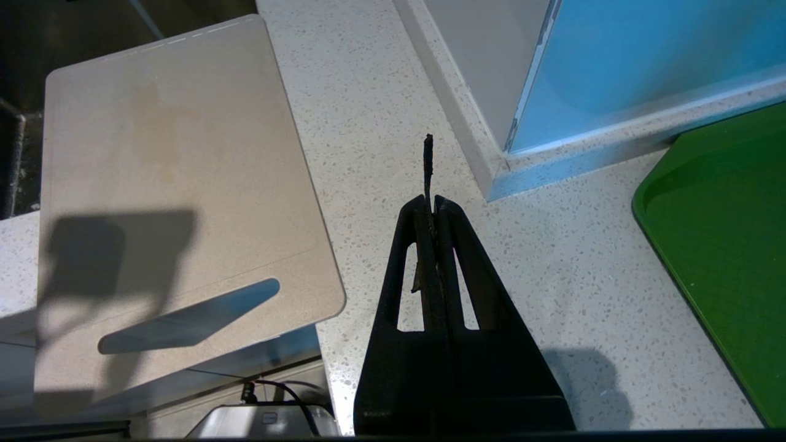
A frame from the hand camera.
What's the minimum gripper opening that fits around the board located at 171,185, in inches? Round it. About 10 inches
What is the depth value of the green tray located at 724,233, in inches? Round it. About 13 inches
